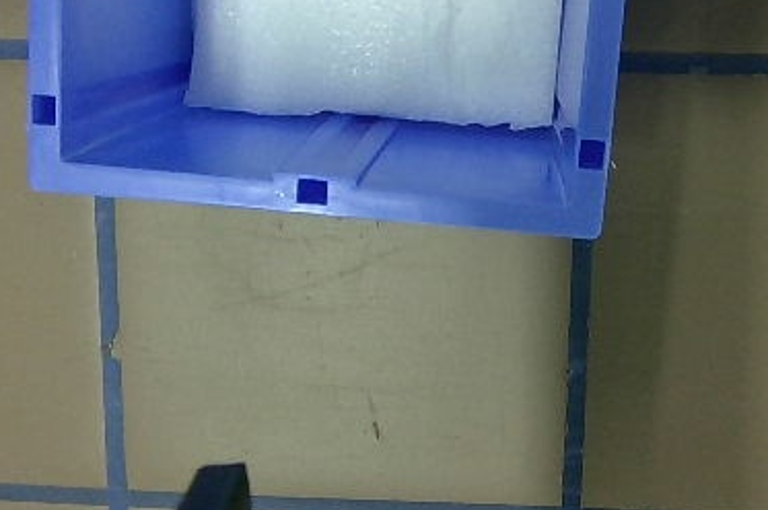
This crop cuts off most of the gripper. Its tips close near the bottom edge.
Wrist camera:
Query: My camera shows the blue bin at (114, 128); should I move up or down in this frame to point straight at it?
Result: Up, as the camera sees it.
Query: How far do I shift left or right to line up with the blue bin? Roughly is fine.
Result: Approximately 0.15 meters left.
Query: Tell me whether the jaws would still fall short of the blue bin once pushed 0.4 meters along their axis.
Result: no
